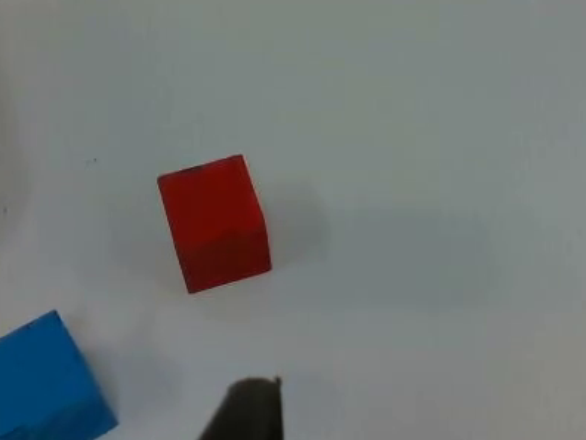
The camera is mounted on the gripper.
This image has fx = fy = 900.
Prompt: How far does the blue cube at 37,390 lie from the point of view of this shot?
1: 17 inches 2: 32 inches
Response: 1

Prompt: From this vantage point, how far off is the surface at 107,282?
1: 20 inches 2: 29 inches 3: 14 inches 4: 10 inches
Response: 1

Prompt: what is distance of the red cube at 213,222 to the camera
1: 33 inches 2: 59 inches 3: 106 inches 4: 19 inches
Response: 4

